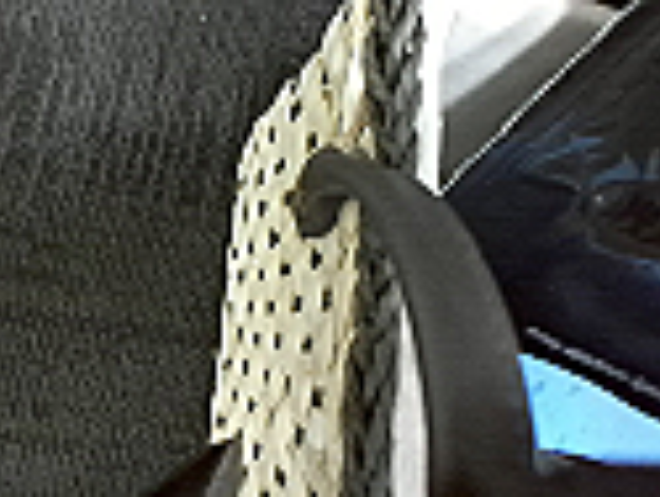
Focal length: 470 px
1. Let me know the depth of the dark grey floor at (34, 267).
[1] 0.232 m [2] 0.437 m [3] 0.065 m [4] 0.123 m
[1]
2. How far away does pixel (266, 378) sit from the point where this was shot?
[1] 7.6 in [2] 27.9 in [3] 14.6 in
[1]
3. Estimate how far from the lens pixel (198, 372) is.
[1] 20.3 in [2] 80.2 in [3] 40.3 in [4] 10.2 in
[4]
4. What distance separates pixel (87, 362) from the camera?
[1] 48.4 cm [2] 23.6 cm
[2]
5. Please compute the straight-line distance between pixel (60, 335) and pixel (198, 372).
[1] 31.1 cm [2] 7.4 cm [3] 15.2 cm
[2]
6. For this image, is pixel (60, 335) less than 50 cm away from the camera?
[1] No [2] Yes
[2]
